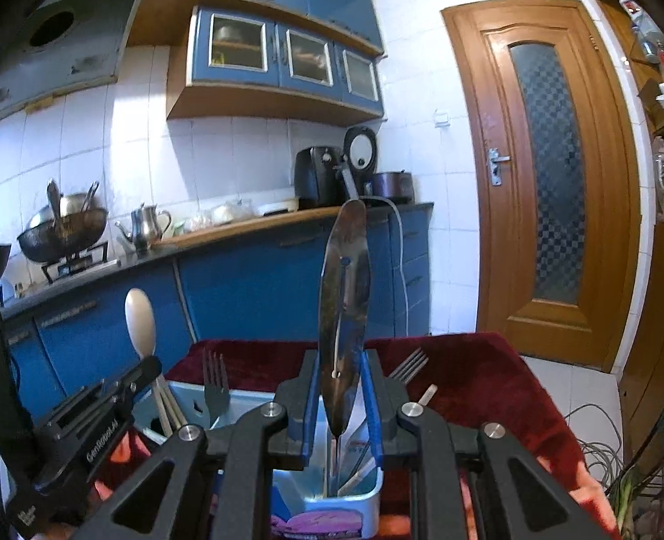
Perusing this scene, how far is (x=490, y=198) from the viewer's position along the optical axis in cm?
110.7

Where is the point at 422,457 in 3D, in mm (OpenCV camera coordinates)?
(23, 47, 55)

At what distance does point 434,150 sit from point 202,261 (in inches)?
48.23

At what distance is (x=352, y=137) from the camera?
1.315m

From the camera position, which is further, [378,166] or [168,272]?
[378,166]

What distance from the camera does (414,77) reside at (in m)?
1.187

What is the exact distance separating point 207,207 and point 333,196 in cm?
53.8

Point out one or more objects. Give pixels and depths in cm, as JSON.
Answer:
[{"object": "blue container", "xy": [249, 400], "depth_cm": 18.3}, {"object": "dark fork", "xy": [216, 387], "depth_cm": 18.3}, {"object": "white spoon", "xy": [140, 322], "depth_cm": 17.1}]

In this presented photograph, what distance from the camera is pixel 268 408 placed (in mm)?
76

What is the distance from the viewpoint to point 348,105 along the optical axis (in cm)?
117.0

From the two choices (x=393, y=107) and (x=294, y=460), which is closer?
(x=294, y=460)

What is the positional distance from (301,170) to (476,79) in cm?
97.7

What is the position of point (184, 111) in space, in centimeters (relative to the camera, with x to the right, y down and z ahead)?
(-58.8, -64.4, 84.8)

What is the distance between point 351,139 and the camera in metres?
1.312

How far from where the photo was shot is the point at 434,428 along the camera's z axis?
0.065m

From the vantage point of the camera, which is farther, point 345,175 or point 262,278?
point 345,175

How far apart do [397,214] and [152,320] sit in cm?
103.6

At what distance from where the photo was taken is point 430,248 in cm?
142.8
